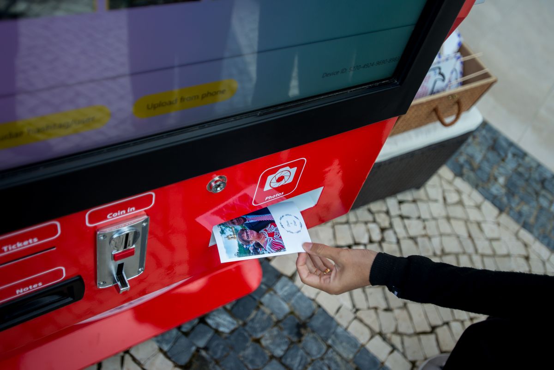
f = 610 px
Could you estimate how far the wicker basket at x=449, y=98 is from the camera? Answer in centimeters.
128.8 cm

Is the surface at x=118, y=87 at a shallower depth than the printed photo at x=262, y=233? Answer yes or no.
yes

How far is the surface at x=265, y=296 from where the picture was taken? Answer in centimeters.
134.0 cm

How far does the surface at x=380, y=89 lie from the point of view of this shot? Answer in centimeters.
82.6 cm

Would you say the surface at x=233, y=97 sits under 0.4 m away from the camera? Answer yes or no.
no

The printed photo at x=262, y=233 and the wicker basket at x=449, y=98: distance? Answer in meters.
0.568 m

